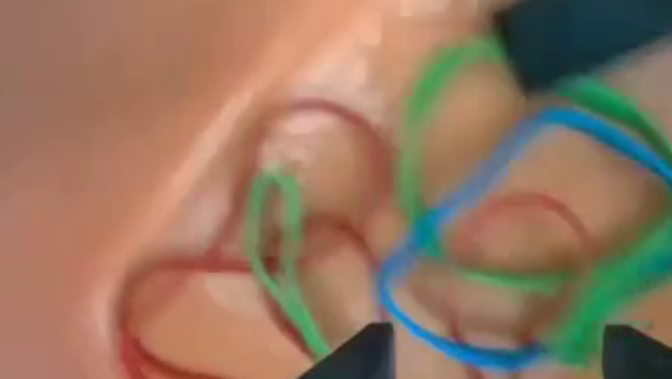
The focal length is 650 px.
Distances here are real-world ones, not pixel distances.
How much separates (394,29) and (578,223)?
0.056 metres

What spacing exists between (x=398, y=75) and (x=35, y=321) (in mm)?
101

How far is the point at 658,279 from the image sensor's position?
0.135m

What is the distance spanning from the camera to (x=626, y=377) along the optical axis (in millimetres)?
86

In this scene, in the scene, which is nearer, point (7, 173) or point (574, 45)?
point (574, 45)

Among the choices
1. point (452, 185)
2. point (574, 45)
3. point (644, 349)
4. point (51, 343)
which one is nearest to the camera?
point (644, 349)

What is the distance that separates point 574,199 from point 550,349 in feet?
0.112

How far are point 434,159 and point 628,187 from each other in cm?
4.2

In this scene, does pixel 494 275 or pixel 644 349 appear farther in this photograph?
pixel 494 275

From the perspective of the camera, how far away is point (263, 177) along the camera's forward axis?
0.462ft

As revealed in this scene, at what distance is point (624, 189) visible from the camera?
0.433ft

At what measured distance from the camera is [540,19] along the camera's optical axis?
0.379ft

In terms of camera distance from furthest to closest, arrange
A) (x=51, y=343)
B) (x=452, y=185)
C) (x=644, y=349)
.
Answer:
(x=51, y=343), (x=452, y=185), (x=644, y=349)

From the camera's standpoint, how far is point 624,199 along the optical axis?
5.21 inches

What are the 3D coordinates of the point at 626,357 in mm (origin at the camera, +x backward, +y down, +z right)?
(-86, 24, 41)

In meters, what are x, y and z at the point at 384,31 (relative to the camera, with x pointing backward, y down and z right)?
(-0.132, -0.031, 0.010)

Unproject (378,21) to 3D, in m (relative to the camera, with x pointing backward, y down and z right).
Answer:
(-0.132, -0.033, 0.009)

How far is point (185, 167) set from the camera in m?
0.141

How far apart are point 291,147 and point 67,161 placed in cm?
4.9

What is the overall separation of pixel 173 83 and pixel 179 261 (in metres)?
0.039

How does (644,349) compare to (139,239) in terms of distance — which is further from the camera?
(139,239)

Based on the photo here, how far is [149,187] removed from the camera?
5.56 inches

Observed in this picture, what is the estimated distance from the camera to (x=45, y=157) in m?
0.150
